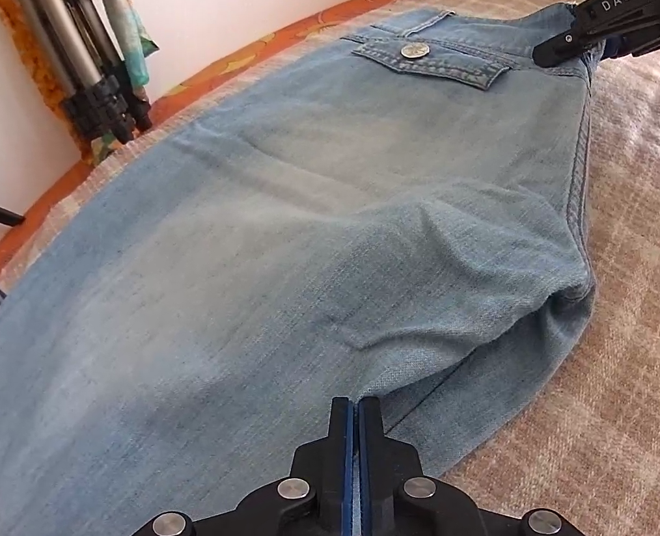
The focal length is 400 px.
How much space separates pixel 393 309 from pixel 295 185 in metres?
0.100

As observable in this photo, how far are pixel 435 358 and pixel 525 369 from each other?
39 mm

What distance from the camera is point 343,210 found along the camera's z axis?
19.7cm

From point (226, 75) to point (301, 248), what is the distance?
1.053 ft

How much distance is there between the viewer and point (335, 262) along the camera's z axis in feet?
0.554

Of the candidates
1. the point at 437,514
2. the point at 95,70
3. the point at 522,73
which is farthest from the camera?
the point at 95,70

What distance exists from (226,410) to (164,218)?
136 millimetres

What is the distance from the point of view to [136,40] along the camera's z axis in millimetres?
301

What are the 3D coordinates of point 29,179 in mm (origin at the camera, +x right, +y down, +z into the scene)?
(-316, -100, 327)

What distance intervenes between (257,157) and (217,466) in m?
0.181

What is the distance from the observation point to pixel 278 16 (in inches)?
18.01

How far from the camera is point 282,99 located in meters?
0.280

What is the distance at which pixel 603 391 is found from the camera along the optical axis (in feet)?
0.423

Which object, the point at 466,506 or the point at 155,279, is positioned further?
the point at 155,279

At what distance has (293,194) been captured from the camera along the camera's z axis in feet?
0.705

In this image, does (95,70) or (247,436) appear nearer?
(247,436)

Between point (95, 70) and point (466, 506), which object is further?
point (95, 70)

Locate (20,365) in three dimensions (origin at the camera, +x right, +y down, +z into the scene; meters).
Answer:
(-0.194, 0.054, 0.188)

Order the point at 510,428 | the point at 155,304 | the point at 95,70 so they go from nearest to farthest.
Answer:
the point at 510,428, the point at 155,304, the point at 95,70

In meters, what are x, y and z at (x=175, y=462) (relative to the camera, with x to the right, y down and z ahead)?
(-0.064, 0.077, 0.140)

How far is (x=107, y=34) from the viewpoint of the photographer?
284 mm

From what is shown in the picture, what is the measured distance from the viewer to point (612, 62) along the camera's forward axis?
0.921 feet

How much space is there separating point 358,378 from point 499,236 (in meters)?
0.082
